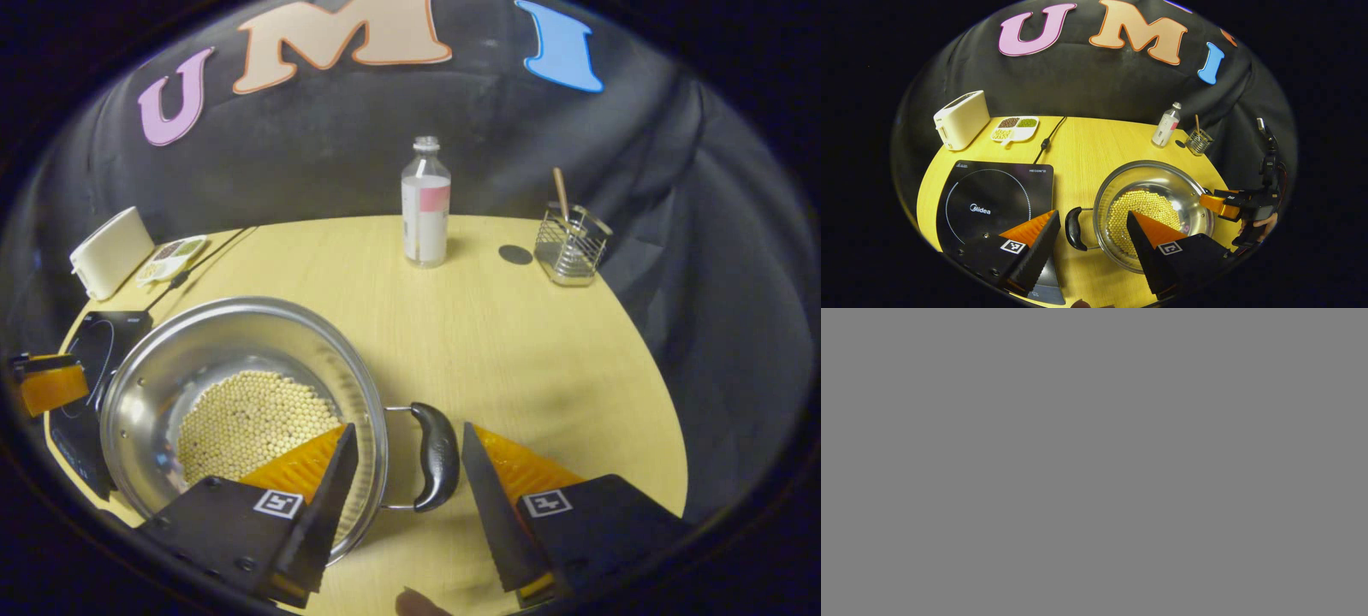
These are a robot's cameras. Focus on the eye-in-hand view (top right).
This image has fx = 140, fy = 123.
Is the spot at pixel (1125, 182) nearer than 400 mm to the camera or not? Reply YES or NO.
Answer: YES
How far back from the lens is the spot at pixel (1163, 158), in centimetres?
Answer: 41.2 cm
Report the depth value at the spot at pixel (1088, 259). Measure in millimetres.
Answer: 177 mm
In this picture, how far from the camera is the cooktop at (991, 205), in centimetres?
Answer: 16.8 cm
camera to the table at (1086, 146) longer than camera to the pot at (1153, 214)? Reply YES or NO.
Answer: YES
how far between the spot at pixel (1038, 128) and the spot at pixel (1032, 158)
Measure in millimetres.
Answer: 158 mm
